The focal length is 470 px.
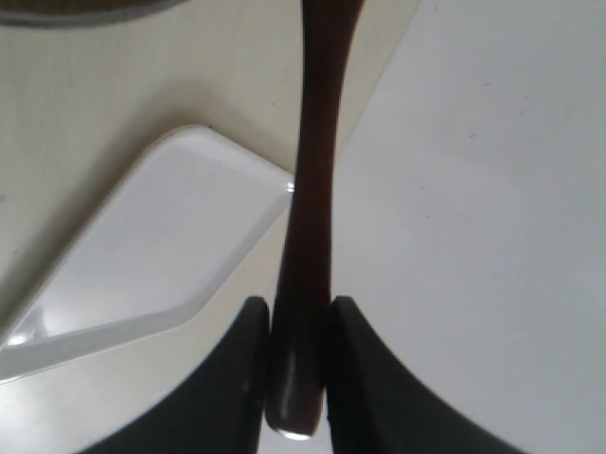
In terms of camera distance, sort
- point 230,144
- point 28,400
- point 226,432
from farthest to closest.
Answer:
point 28,400
point 230,144
point 226,432

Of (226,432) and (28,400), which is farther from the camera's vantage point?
(28,400)

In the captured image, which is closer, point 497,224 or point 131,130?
point 131,130

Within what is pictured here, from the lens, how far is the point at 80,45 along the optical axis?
0.174m

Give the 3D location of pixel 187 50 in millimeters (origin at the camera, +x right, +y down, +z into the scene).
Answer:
(-53, -73, 220)

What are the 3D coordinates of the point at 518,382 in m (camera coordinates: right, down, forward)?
(0.229, 0.186, 0.497)

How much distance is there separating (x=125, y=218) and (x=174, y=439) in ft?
0.764

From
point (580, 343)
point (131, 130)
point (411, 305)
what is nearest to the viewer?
point (131, 130)

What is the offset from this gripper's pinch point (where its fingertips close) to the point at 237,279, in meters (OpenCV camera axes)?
(-0.077, 0.056, 0.442)

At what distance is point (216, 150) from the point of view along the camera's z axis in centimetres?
29.4

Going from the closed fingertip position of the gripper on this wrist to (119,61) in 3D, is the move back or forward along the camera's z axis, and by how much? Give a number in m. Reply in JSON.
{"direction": "forward", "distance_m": 0.073}

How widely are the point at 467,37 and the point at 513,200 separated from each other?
0.482 feet

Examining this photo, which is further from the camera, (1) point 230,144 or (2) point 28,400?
(2) point 28,400

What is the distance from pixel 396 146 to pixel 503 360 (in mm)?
255

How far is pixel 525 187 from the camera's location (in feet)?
1.339

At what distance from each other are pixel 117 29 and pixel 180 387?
5.99 inches

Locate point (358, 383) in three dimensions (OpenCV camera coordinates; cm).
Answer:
(1.0, 3.0, 7.9)

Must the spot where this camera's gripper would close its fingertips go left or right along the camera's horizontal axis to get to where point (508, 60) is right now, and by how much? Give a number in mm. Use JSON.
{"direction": "right", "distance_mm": 165}

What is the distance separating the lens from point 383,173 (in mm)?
499

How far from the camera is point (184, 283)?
427mm

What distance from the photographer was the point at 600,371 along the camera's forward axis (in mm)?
431

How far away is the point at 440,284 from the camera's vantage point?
20.12 inches

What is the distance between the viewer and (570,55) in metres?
0.345

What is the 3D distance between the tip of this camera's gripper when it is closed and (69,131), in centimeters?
14.0

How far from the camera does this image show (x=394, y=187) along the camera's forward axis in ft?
1.635

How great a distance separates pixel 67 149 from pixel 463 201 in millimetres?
358

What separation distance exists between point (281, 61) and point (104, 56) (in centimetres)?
12.8
